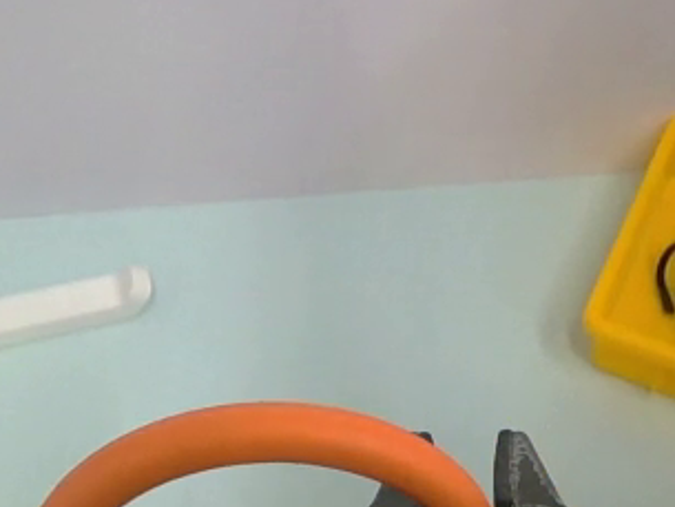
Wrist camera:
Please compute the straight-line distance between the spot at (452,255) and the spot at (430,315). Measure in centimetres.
roughly 6.2 centimeters
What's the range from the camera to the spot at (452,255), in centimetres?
About 67.7 centimeters from the camera.
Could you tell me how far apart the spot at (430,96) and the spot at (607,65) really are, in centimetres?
Estimated: 13.6 centimeters.
